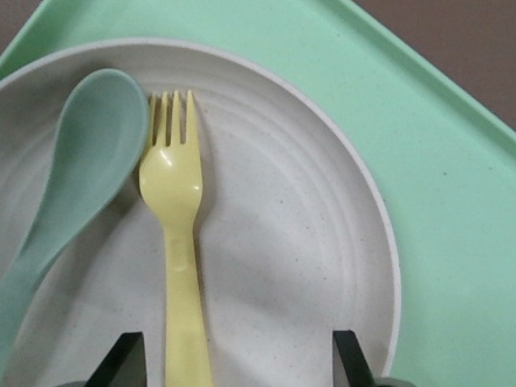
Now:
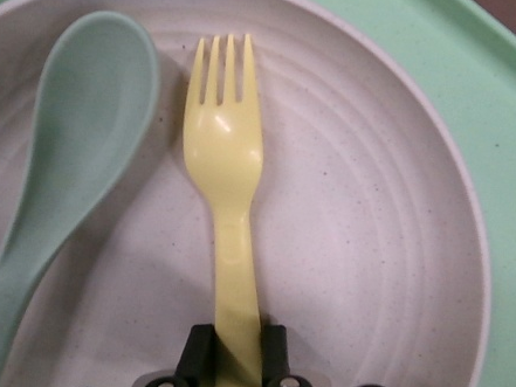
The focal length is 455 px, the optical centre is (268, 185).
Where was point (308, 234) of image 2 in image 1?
[264, 250]
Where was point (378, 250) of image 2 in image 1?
[321, 268]
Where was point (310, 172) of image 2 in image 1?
[268, 199]
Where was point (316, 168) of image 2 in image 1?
[273, 197]
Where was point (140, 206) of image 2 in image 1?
[132, 217]
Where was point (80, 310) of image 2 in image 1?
[79, 297]
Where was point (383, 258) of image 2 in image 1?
[325, 275]
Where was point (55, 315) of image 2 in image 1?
[60, 299]
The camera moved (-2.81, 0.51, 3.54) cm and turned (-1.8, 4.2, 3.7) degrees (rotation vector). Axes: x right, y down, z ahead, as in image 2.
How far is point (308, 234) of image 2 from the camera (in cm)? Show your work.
Match in image 1: (264, 250)
Lens distortion: small
Corrected for the turn = (264, 250) rotated by (1.8, -4.2, -3.7) degrees = (234, 237)
Shift in x = 234 - 308 = -74 px
Pixels from centre = 234 - 268 = -34 px
Depth = (focal length * move right - pixels from centre * move ahead) / shift = (455 * (-2.81) - (-34) * 3.54) / (-74) = (-1278.55 - (-120.36)) / (-74) = -1158.19 / (-74) = 15.7 cm
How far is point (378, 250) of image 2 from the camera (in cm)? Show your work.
Match in image 1: (321, 268)
Lens distortion: small
Corrected for the turn = (321, 268) rotated by (1.8, -4.2, -3.7) degrees = (292, 250)
Shift in x = 292 - 378 = -86 px
Pixels from centre = 292 - 268 = 24 px
Depth = (focal length * move right - pixels from centre * move ahead) / shift = (455 * (-2.81) - 24 * 3.54) / (-86) = (-1278.55 - 84.96) / (-86) = -1363.51 / (-86) = 15.9 cm
